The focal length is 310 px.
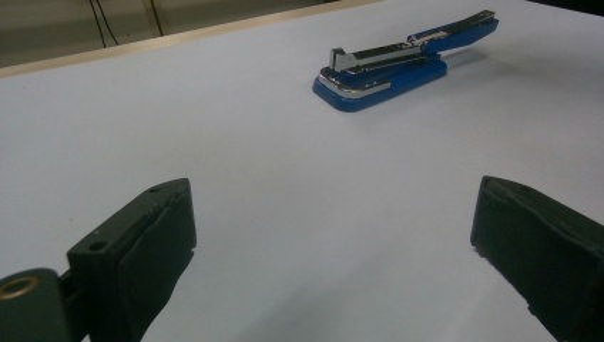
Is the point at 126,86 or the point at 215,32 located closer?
the point at 126,86

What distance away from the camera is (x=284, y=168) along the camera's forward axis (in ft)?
0.68

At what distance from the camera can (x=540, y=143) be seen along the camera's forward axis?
23.0cm

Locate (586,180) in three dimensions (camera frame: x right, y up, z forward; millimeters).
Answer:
(189, -7, 202)

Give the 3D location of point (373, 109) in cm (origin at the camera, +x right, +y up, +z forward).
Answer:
(6.2, 5.2, 26.0)

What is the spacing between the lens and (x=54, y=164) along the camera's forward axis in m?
0.21

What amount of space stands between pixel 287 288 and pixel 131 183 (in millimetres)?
122

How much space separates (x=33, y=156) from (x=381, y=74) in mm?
273

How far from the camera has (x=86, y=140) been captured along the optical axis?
0.741ft

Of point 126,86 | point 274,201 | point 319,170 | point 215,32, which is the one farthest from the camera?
point 215,32

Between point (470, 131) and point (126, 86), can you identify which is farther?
point (126, 86)

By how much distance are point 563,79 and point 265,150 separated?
309 mm

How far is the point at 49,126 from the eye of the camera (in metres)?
0.24

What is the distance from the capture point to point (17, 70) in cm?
35.9

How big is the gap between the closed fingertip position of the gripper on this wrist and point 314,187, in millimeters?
81

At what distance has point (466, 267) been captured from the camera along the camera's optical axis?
155 millimetres

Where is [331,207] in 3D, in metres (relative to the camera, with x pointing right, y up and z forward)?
(0.018, -0.022, 0.182)

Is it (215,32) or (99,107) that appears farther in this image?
(215,32)

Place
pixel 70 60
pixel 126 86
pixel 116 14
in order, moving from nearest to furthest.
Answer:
pixel 126 86
pixel 70 60
pixel 116 14

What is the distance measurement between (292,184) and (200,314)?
0.09 metres

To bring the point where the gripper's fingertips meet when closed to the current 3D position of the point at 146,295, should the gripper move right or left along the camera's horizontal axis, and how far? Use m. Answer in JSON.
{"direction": "left", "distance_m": 0.046}

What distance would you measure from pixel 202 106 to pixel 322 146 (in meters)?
0.11

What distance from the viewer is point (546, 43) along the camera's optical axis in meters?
0.37

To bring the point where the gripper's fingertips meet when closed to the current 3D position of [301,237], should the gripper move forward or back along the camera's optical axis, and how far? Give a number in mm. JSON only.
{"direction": "forward", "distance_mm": 54}

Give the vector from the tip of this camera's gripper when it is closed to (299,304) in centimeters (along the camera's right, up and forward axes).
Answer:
(-1.1, -5.5, 2.8)

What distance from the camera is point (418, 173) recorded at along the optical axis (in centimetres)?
20.4

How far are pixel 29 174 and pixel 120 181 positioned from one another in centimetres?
6.3
